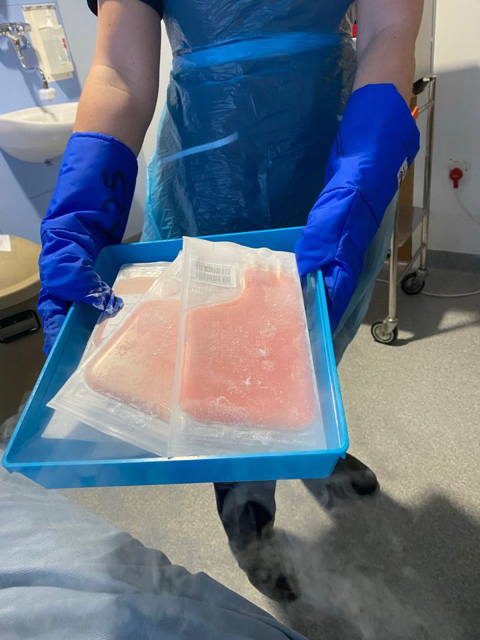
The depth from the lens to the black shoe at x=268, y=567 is 111.3 centimeters.
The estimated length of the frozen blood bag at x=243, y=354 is 22.0 centimeters.
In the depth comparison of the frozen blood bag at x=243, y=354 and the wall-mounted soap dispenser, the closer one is the frozen blood bag.
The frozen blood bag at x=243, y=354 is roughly 14.1 centimeters across.
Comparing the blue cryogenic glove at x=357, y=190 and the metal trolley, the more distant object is the metal trolley.
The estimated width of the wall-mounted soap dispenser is 10.7 centimeters.
